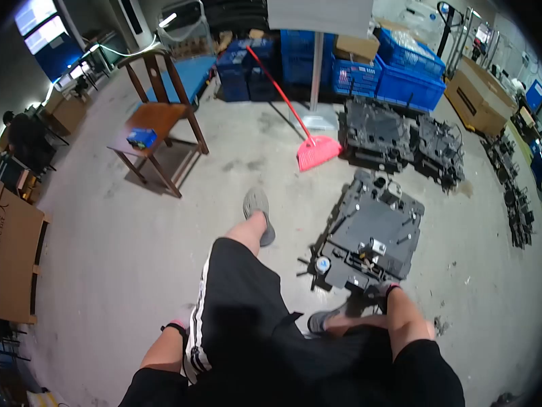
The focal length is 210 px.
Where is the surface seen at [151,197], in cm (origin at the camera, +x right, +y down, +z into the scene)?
(-73.7, -4.6, 113.8)

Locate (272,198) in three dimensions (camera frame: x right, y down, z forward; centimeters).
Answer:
(1.0, -2.6, 109.9)

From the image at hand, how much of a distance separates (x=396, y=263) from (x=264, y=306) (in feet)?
2.082

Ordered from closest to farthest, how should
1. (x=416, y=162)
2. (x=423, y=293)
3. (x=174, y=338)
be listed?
(x=174, y=338) → (x=423, y=293) → (x=416, y=162)

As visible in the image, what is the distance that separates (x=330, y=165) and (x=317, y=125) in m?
0.326

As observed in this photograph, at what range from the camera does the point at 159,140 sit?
0.860m

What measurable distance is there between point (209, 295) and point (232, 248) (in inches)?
5.45

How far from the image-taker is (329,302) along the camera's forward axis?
861 millimetres

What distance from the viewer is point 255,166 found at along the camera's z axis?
3.891 feet

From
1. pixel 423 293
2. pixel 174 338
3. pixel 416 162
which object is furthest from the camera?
pixel 416 162

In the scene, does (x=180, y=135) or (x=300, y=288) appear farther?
(x=180, y=135)

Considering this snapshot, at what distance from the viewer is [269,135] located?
1.279 meters

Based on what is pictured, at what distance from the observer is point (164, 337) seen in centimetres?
42.4

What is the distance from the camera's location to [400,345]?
0.984 feet

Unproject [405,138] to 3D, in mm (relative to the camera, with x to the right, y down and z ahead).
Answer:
(811, -405, 1016)

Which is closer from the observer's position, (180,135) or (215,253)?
(215,253)

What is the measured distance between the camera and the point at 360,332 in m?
0.476

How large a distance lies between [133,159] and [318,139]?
1325mm

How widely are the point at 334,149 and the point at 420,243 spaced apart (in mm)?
753

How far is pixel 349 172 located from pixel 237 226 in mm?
758

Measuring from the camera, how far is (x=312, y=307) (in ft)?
2.838

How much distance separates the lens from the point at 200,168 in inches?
47.58

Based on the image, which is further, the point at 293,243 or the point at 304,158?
the point at 304,158
